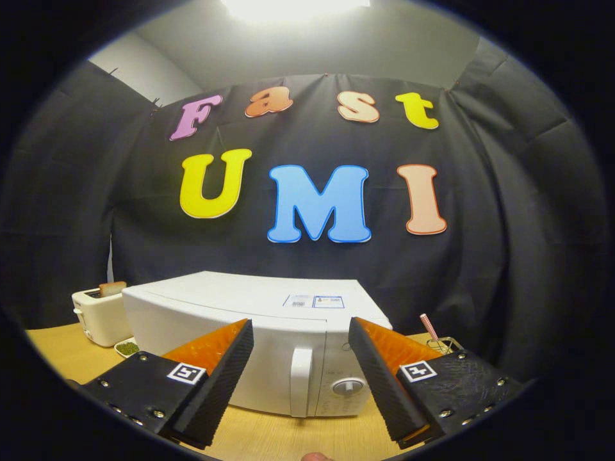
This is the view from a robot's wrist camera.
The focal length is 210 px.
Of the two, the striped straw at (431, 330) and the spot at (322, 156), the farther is the spot at (322, 156).
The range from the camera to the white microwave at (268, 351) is 7 inches.
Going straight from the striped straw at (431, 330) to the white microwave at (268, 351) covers 13 inches.
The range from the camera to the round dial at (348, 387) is 6 inches.
